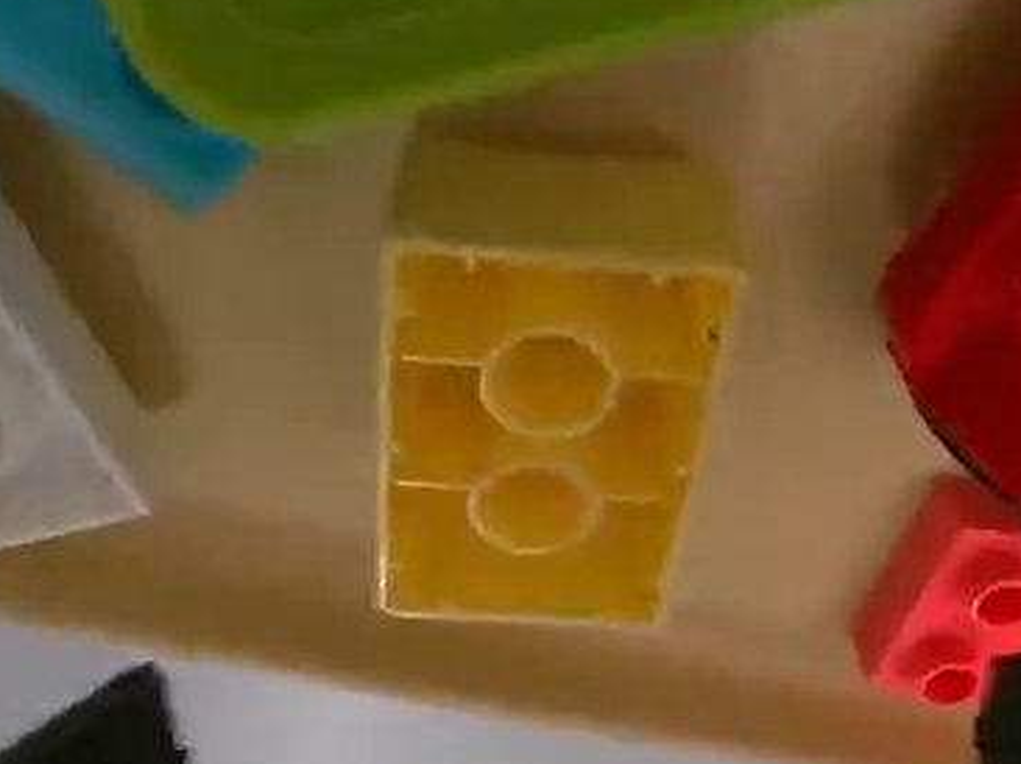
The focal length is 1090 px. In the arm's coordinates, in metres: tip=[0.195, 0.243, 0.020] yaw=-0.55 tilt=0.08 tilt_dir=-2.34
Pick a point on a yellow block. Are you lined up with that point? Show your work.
Yellow block: at (539, 439)
Spot straight below the gripper: (587, 545)
Offset right in the image ~ -0.004 m
Offset up in the image ~ 0.013 m
Image right, in the arm's axes = (cos(yaw), sin(yaw)) = (cos(-0.55), sin(-0.55)) = (0.853, -0.523)
Image up, in the arm's axes = (-sin(yaw), cos(yaw)) = (0.523, 0.853)
Move = offset right * image right + offset up * image up = -0.004 * (0.853, -0.523) + 0.013 * (0.523, 0.853) = (0.003, 0.013) m
Target = tip + move = (0.195, 0.243) + (0.003, 0.013) = (0.198, 0.256) m
Length of the move = sqrt(0.003**2 + 0.013**2) = 0.013 m
Lined up (within 0.02 m)? 0.013 < 0.02, so yes
